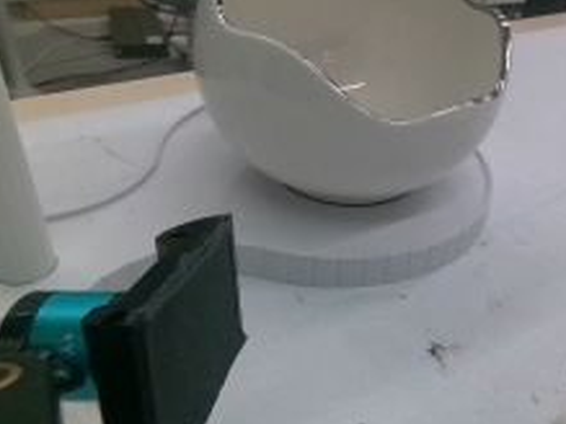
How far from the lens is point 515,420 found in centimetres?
17.7

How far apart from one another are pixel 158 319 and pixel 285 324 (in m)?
0.143

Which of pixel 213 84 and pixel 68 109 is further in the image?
pixel 68 109

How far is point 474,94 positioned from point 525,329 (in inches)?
4.33

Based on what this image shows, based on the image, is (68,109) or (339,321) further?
(68,109)

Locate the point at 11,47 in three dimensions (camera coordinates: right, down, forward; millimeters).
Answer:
(-708, -433, 1660)

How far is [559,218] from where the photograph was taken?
0.274 meters

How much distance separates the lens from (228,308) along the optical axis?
0.326 ft

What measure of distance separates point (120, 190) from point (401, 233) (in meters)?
0.126

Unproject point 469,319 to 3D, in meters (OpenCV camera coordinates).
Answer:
(0.075, 0.043, 0.216)

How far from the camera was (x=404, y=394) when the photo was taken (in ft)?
0.613

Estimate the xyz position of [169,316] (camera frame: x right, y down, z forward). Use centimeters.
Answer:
(-1.5, 1.4, 7.8)

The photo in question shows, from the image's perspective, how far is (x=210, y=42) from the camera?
0.223 metres

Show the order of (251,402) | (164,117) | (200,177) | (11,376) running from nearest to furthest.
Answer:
(11,376), (251,402), (200,177), (164,117)

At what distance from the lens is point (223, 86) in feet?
0.735

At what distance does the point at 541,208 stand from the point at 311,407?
176mm

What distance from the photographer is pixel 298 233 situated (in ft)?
0.789

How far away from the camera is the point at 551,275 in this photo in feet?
0.783

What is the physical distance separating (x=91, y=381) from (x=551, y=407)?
0.162 meters

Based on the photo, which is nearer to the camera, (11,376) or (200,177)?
(11,376)

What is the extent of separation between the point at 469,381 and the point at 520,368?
0.072ft

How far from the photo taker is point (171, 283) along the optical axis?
3.21 inches

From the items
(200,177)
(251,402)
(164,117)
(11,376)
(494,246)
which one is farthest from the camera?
(164,117)
